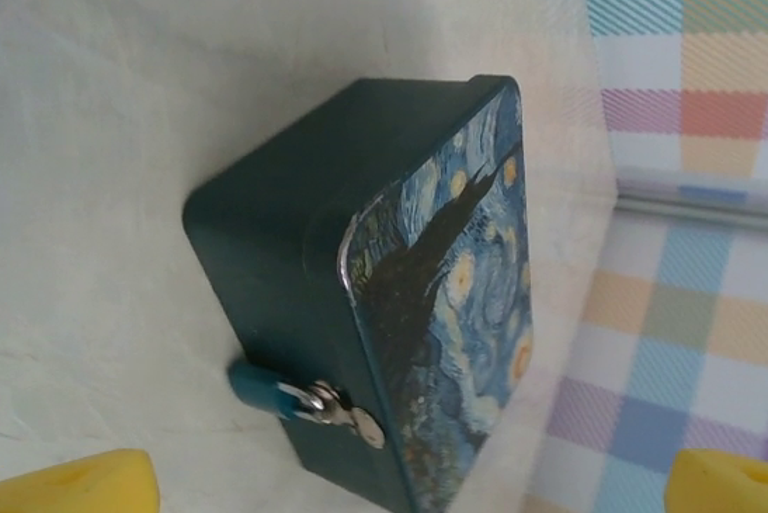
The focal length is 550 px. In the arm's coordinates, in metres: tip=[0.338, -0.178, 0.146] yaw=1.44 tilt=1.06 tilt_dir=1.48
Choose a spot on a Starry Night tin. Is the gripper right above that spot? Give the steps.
Starry Night tin: pixel (362, 248)
Spot straight below the gripper: (1, 308)
Error right in the picture: about 0.061 m
Error up in the picture: about 0.011 m
Picture right, in the arm's axes = (cos(yaw), sin(yaw)) = (cos(1.44), sin(1.44)) = (0.130, 0.991)
Picture up, in the arm's axes = (-sin(yaw), cos(yaw)) = (-0.991, 0.130)
Move = error right * picture right + error up * picture up = 0.061 * (0.130, 0.991) + 0.011 * (-0.991, 0.130) = (-0.003, 0.062) m
Target = tip + move = (0.338, -0.178) + (-0.003, 0.062) = (0.335, -0.116) m
Length of the move = sqrt((-0.003)^2 + 0.062^2) = 0.062 m
Lined up (within 0.02 m)? 0.062 >= 0.02, so no
